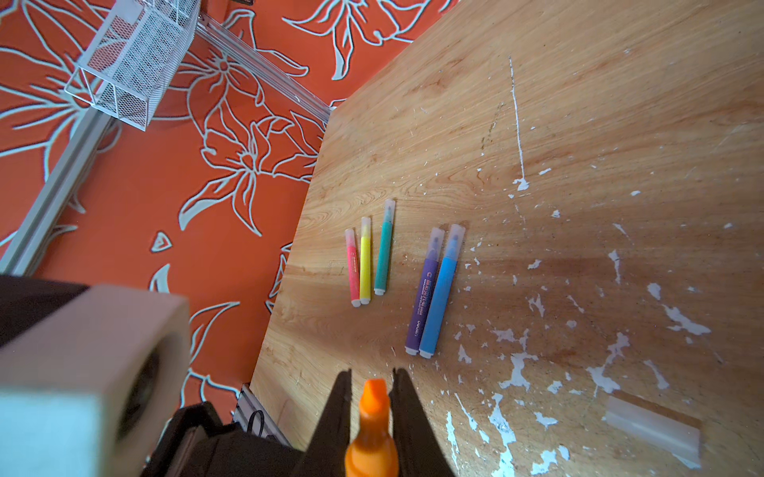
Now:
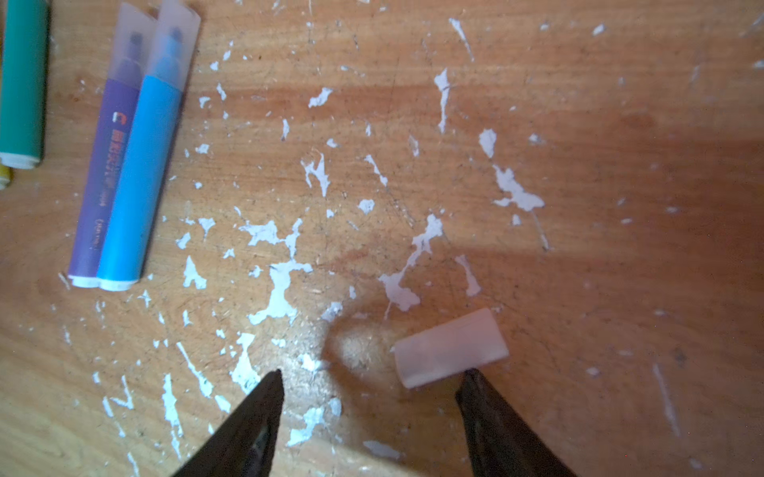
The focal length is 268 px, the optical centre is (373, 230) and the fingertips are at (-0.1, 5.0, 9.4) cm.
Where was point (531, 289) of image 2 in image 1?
[714, 390]
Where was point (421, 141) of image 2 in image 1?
[605, 289]
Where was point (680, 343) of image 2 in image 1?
out of view
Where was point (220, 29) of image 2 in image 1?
[475, 232]
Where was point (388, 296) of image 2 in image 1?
[594, 381]
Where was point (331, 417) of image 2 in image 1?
[561, 459]
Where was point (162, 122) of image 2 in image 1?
[448, 276]
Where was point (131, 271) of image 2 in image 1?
[432, 348]
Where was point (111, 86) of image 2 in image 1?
[427, 261]
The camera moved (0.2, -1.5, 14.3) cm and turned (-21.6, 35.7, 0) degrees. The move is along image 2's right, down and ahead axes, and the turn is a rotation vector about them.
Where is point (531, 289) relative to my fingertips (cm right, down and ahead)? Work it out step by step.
In image 1: (714, 390)
Lens distortion: small
With the camera's turn undone = (714, 390) rotated by (21.6, -35.7, 0) degrees = (437, 241)
Shift in x = 437 - 531 = -94 px
Pixels from centre = 437 - 373 = 64 px
Depth = (focal length × move right - pixels from centre × move ahead) / shift = (268 × 0.2 - 64 × 14.3) / (-94) = (53.6 - 915.2) / (-94) = -861.6 / (-94) = 9.2 cm
Right of the camera = (x - centre x) × depth / focal length = (531 - 373) × 9.2 / 268 = 5.4 cm
Down from the camera = (y - centre y) × depth / focal length = (289 - 230) × 9.2 / 268 = 2.0 cm
From the fingertips = (right, down, depth) - fingertips = (5.4, 2.0, 9.2) - (-0.1, 5.0, 9.4) = (5.5, -3.0, -0.2) cm
Would closing now pinch that exact spot? no
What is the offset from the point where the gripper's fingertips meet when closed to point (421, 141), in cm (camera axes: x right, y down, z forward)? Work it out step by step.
In image 1: (605, 289)
Lens distortion: small, but non-square pixels can throw off triangulation
Estimated depth ≈ 10.6 cm
Right of the camera ≈ 1.9 cm
Down from the camera ≈ -3.3 cm
From the fingertips = (right, down, depth) - fingertips = (1.9, -3.3, 10.6) - (-0.1, 5.0, 9.4) = (2.0, -8.3, 1.2) cm
Would closing now pinch that exact spot? no
